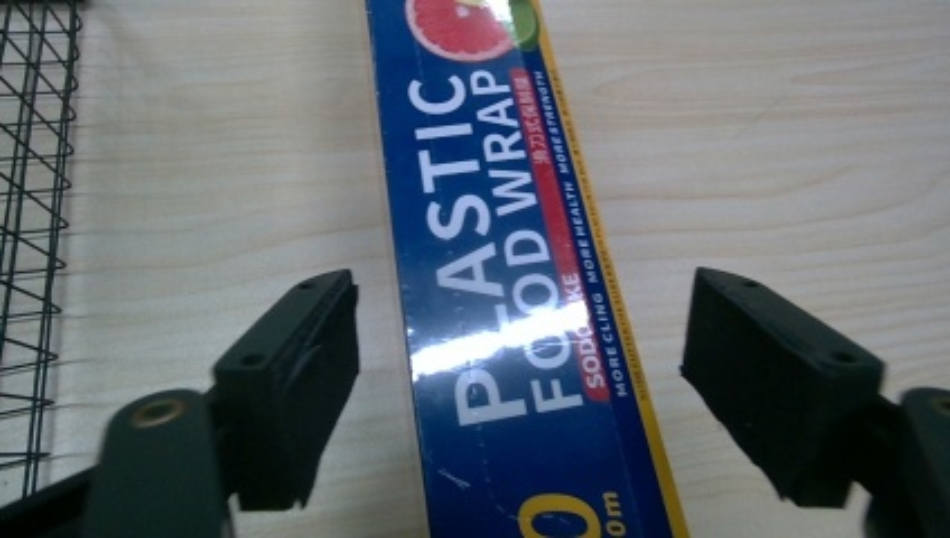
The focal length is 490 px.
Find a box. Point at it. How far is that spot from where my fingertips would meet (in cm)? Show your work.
Where the fingertips would meet: pixel (519, 297), depth ≈ 11.2 cm
Box: pixel (545, 465), depth ≈ 9.3 cm
Forward = object depth - fingertip depth = 9.3 - 11.2 = -1.9 cm
Right of the fingertips ≈ 0.3 cm
Down from the fingertips ≈ 3.1 cm
Total distance = √(forward² + right² + down²) = √((-1.9)² + 0.3² + 3.1²) = 3.6 cm
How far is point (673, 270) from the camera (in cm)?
17.7
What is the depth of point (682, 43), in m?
0.222
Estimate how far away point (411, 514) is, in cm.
13.5
